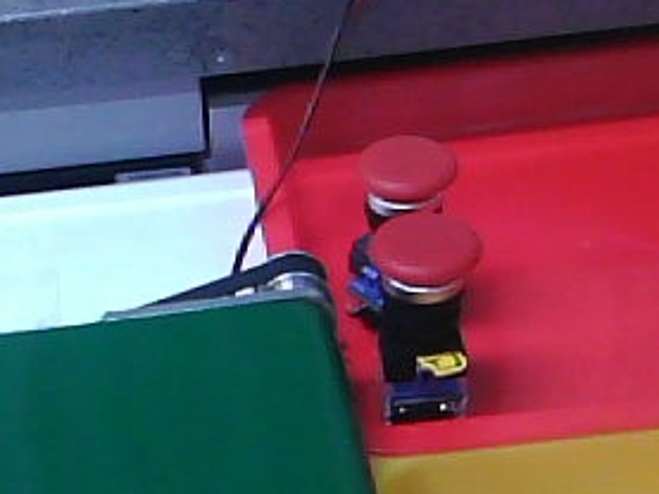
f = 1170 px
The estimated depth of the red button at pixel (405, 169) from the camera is 43.6 cm.
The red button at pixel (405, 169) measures 3.5 cm across.
